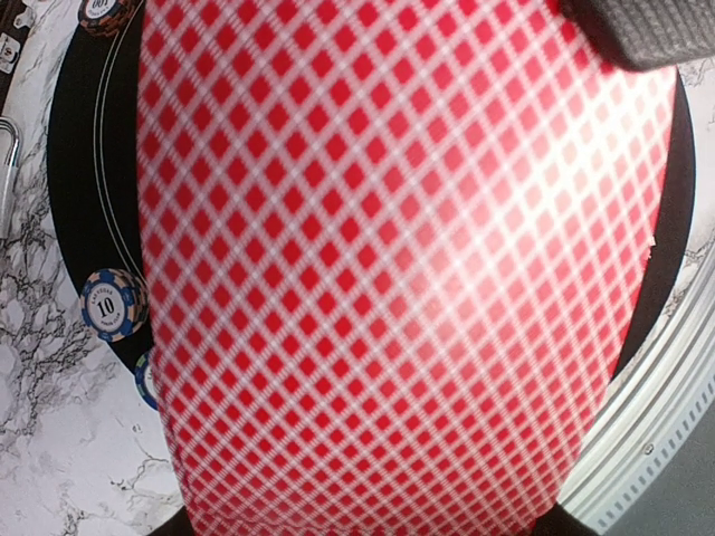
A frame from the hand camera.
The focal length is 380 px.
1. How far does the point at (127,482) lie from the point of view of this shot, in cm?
It's about 21.2 centimeters away.
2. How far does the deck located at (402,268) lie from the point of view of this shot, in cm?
It's about 4.3 centimeters away.
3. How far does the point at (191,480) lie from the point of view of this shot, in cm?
It's about 5.0 centimeters away.
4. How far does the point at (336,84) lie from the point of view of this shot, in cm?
It's about 3.6 centimeters away.
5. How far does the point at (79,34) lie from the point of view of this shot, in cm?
It's about 17.9 centimeters away.
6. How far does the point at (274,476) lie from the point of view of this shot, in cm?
It's about 5.0 centimeters away.
